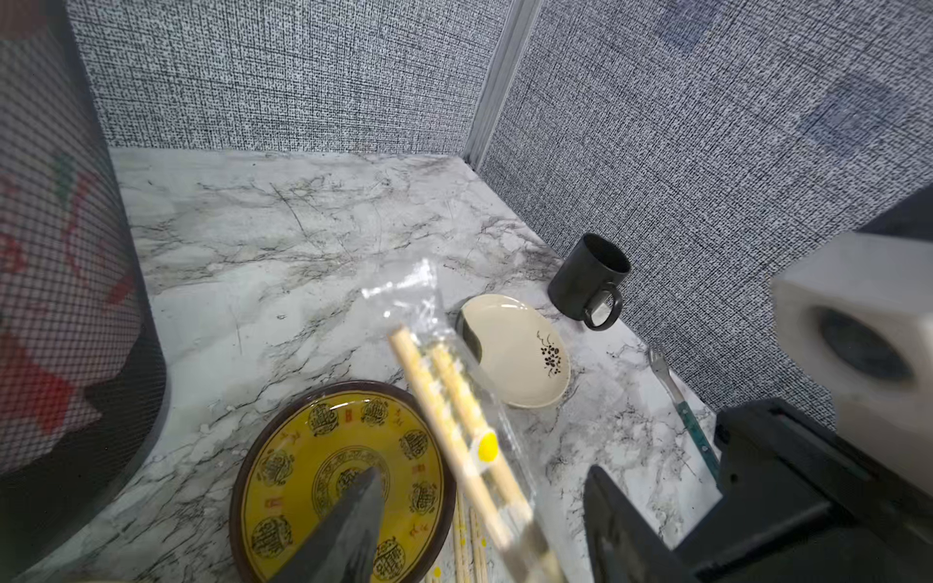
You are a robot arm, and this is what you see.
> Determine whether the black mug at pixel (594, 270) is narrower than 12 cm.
Yes
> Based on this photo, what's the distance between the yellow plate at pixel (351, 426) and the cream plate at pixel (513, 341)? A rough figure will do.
20 cm
